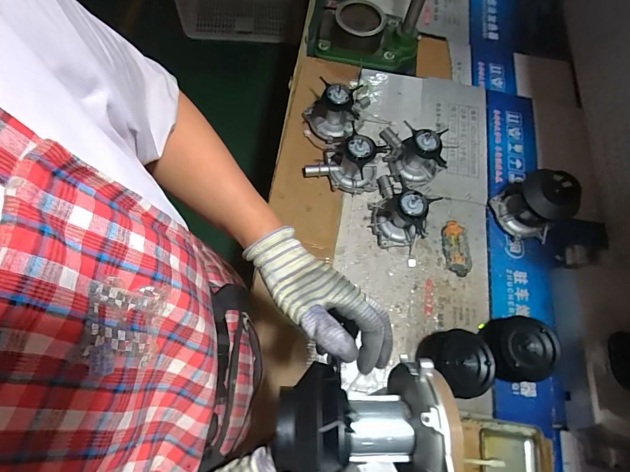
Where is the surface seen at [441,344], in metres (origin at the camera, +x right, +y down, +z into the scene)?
(0.218, 0.187, 0.606)

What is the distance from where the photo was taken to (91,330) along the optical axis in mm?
160

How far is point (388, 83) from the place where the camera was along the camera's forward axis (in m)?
0.874

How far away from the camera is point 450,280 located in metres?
0.712

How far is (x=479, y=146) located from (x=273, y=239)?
698 millimetres

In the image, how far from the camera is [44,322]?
145 mm

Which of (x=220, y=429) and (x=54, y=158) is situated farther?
(x=220, y=429)

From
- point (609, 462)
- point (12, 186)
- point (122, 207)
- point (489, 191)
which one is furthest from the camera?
point (489, 191)

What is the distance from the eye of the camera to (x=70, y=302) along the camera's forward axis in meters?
0.152

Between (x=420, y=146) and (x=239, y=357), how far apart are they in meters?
0.546

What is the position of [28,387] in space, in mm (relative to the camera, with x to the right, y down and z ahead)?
(-118, 62, 145)

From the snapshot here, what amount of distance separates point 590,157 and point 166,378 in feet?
3.324

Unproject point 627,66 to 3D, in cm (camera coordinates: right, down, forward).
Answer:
(71.9, -38.9, 80.5)

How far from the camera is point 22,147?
140mm

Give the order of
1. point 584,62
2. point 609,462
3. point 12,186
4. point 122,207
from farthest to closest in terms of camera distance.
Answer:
point 584,62 → point 609,462 → point 122,207 → point 12,186

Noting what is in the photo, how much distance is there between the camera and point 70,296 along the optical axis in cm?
15.1

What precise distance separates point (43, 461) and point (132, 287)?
80mm

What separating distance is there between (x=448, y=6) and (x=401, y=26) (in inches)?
10.45

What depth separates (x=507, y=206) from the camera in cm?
75.8

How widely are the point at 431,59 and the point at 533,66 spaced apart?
0.940 feet

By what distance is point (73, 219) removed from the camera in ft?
0.520

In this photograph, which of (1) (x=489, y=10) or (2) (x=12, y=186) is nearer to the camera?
(2) (x=12, y=186)

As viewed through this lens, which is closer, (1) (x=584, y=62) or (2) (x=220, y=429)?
(2) (x=220, y=429)
